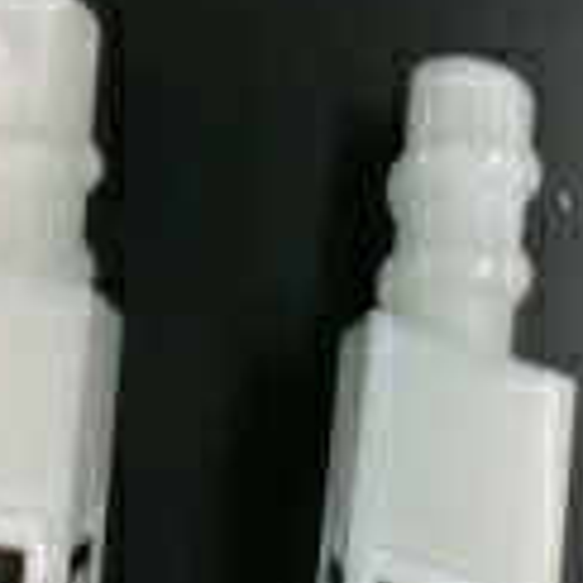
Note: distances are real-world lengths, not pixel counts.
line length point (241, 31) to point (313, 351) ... 3.4 centimeters.
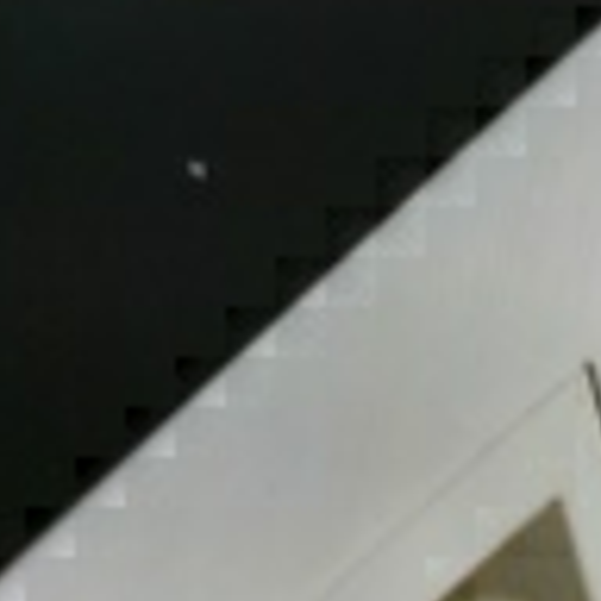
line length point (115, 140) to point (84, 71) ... 0.8 centimeters.
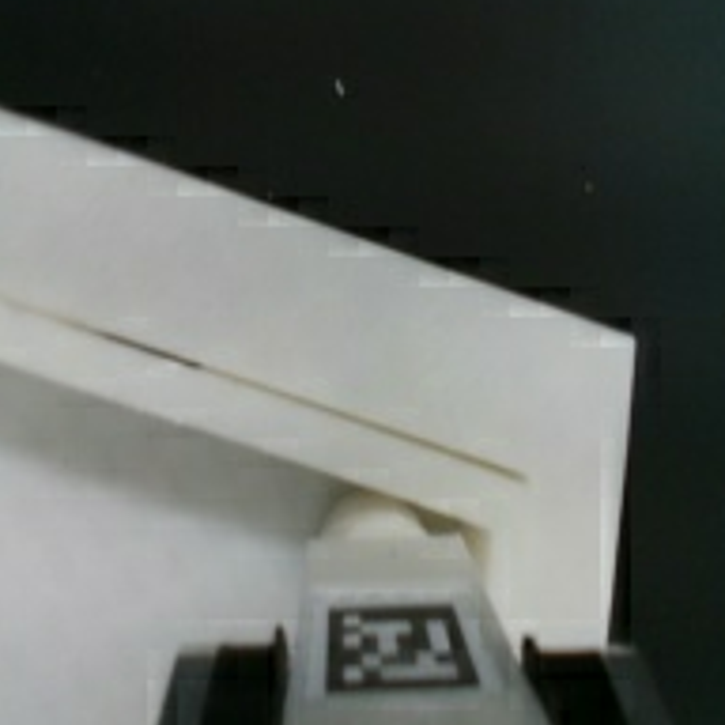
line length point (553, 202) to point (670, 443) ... 4.7 centimeters.
